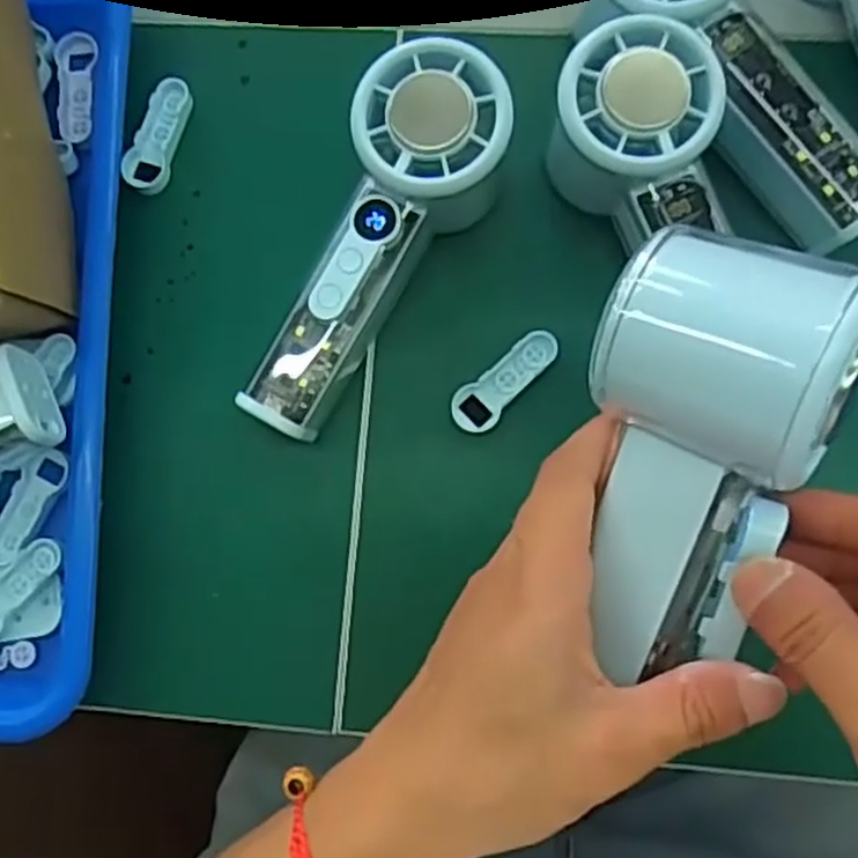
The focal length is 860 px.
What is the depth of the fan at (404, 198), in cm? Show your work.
Opposite edges: (463, 40), (305, 442)
True size ~ 16.4 cm
Size in the image = sqrt((463 - 305)**2 + (442 - 40)**2) = 432 px
Depth = focal length * true size / size in the image = 860 * 16.4 / 432 = 32.6 cm
